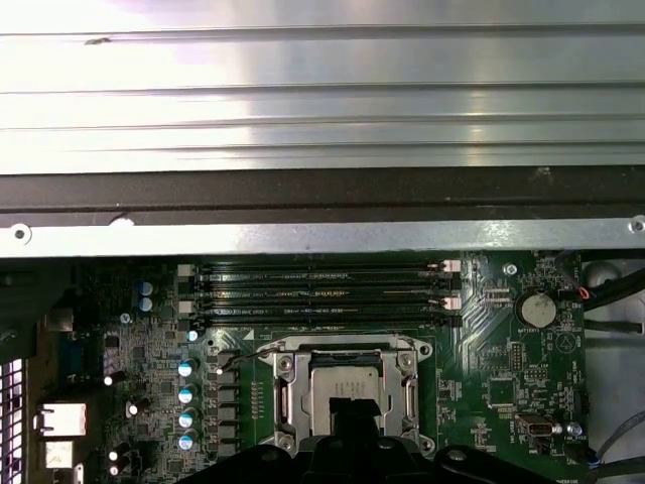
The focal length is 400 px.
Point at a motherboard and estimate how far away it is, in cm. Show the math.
Pixel: (229, 353)
Edge pixels: (103, 368), (584, 367)
Apparent span = √((584 - 103)² + (368 - 367)²) = 481 px
Physical span ≈ 28.6 cm
Distance = focal length × physical span / apparent span = 400 × 28.6 / 481 = 23.8 cm
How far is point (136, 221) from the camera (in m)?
0.09
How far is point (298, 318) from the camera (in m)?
0.23
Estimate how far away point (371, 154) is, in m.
0.26
